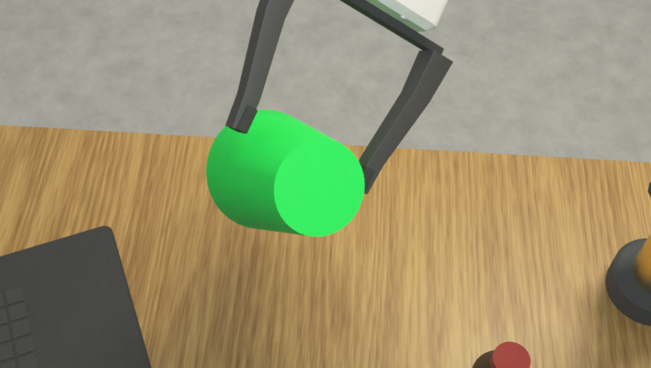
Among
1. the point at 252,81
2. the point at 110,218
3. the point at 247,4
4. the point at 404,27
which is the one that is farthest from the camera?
the point at 247,4

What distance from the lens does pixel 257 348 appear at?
0.84 m

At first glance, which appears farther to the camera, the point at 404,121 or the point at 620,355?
the point at 620,355

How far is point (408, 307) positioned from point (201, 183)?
263mm

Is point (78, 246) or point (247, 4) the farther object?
point (247, 4)

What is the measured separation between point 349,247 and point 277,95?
1.40m

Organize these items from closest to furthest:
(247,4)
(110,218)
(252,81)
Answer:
1. (252,81)
2. (110,218)
3. (247,4)

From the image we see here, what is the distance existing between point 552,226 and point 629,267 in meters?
0.10

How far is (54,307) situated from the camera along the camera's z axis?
0.85m

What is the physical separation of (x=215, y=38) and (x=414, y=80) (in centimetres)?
185.1

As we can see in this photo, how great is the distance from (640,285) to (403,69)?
60.53 inches

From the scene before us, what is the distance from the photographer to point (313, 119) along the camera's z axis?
2219mm

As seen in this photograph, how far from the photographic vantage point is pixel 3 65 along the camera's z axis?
2.31 metres

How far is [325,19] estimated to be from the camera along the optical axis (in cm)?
242.6

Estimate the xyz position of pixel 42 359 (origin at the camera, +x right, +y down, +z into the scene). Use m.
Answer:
(-0.266, 0.166, 0.816)

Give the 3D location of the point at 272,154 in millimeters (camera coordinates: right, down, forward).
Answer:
(-32, -18, 525)

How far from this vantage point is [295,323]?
0.85 meters

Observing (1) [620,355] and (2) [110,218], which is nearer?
(1) [620,355]

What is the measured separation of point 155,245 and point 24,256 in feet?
0.43

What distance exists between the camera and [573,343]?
845mm

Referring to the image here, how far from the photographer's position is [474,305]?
2.848ft

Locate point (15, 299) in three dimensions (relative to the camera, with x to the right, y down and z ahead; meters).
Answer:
(-0.303, 0.113, 0.851)

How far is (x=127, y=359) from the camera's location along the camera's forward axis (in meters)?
0.82
